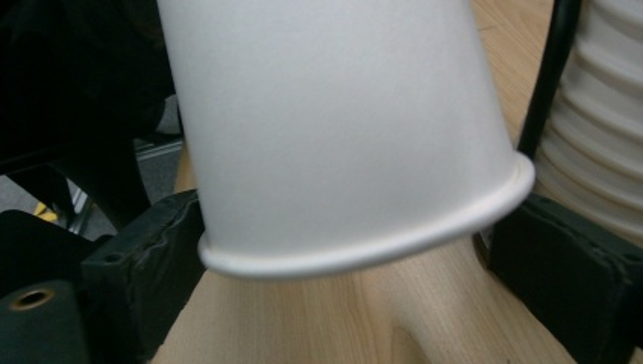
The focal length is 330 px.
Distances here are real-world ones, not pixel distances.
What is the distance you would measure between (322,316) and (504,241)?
0.115m

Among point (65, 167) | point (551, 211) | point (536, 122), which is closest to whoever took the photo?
point (551, 211)

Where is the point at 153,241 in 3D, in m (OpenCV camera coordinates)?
(-0.034, 0.012, 0.067)

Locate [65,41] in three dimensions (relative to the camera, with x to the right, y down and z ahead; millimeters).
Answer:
(-219, -120, 281)

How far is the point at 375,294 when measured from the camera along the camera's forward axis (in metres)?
0.174

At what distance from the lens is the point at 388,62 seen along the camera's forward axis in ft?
0.171

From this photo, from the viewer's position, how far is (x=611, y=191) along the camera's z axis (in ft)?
0.339

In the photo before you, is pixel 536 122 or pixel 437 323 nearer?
pixel 536 122

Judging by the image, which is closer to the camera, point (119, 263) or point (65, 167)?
point (119, 263)

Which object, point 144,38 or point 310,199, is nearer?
point 310,199

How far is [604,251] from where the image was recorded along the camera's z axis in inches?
2.33

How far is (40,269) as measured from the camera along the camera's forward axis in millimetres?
251

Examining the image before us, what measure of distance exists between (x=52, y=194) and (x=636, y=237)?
1.448 m

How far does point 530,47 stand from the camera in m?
0.301

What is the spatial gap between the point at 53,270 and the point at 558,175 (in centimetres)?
33.0

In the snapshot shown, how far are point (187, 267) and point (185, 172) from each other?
20.7cm

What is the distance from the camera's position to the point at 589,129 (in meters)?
0.102

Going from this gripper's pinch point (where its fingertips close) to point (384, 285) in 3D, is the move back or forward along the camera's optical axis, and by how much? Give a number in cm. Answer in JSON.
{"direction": "forward", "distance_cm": 6.4}

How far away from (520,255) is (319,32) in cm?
6.6

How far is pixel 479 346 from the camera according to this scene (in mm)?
149

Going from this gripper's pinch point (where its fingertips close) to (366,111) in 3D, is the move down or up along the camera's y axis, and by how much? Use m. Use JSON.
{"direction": "up", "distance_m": 0.018}

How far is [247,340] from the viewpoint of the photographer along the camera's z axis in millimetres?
169

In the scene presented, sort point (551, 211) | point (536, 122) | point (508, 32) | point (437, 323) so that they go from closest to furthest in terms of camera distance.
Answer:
point (551, 211) → point (536, 122) → point (437, 323) → point (508, 32)

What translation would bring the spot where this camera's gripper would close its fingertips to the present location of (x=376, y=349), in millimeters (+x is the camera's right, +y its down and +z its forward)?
(18, 73, 43)

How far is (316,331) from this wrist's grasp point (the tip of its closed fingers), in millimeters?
89

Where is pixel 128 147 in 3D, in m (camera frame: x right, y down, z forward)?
(-0.241, -0.042, 0.410)

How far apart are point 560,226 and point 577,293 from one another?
0.042 feet
